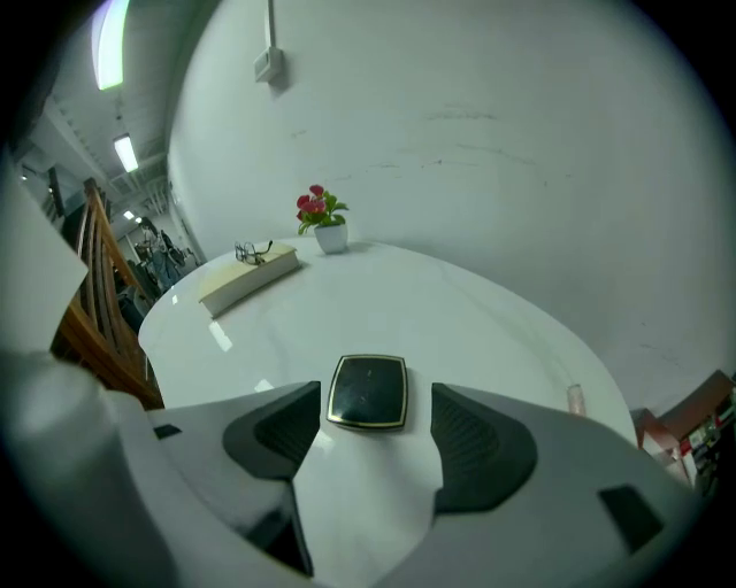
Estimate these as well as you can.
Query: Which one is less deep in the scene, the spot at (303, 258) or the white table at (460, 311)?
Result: The white table at (460, 311).
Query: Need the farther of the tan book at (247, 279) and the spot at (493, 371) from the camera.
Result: The tan book at (247, 279).
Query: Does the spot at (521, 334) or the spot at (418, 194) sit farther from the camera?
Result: The spot at (418, 194).
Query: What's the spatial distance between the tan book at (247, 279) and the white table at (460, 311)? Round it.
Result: About 0.39m.
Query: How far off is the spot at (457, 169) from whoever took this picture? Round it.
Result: About 0.25m.
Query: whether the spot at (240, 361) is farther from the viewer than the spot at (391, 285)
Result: No.
